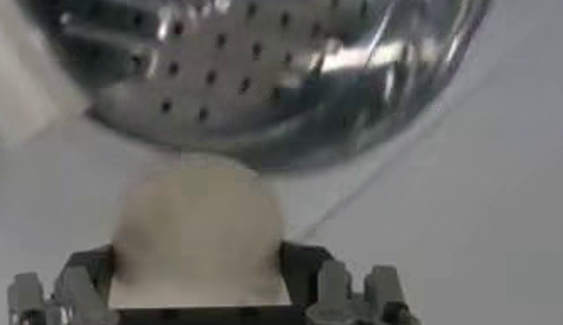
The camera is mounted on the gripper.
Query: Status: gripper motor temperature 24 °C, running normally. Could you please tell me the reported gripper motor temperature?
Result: 24 °C
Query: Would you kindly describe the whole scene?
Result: A gripper at the bottom of the view has a pale, rounded object between its dark jaws. Beyond it is a shiny, rounded metal object with small holes, on a plain light grey surface. The picture is somewhat blurry.
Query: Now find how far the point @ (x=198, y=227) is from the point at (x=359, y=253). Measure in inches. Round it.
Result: 16 in
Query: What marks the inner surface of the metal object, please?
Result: Small dark holes in rows
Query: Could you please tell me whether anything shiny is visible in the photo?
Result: Yes, there is a shiny metal object at the top.
